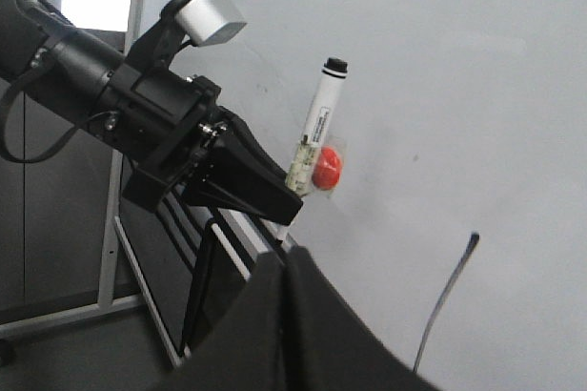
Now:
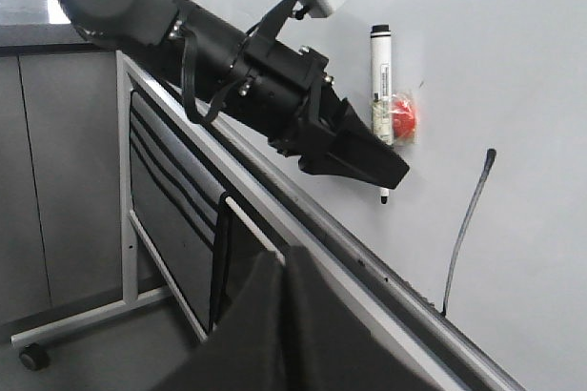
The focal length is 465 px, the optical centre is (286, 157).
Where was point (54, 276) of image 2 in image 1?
[31, 273]
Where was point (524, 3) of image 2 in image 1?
[519, 100]
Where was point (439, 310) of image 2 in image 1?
hidden
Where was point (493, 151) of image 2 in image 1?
[476, 236]
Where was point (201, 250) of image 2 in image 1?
[181, 270]
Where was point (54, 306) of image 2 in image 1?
[27, 304]
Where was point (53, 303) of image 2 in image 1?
[27, 301]
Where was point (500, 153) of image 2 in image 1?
[483, 237]
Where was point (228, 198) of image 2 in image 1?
[214, 225]
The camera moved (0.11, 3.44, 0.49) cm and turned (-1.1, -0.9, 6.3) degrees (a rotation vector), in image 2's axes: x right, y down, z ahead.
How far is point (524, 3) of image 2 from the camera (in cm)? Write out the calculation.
Same point in image 1: (519, 100)
Lens distortion: small
Corrected for the turn = (519, 100) rotated by (1.1, 0.9, -6.3) degrees = (521, 65)
Shift in y = 65 - 3 = 62 px
Pixels from centre = 65 - 157 = -92 px
Depth = (focal length × move down - pixels from centre × move ahead) / shift = (465 × 3.44 - (-92) × 0.49) / 62 = (1599.6 - (-45.08)) / 62 = 1644.68 / 62 = 26.5 cm
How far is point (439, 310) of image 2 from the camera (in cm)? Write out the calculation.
Same point in image 1: hidden, so can't triangulate
Depth ≈ 36.5 cm
